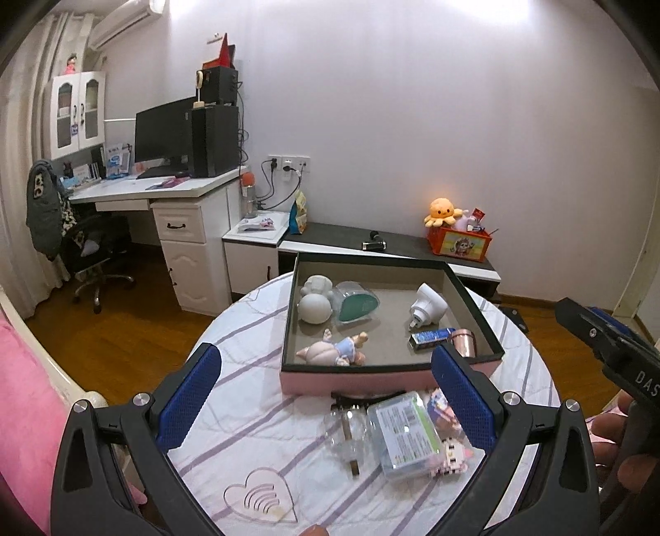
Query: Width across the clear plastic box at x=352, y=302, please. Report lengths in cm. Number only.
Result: 7
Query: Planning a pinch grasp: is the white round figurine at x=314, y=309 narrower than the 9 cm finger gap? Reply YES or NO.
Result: YES
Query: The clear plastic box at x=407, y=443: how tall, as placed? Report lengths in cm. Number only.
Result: 5
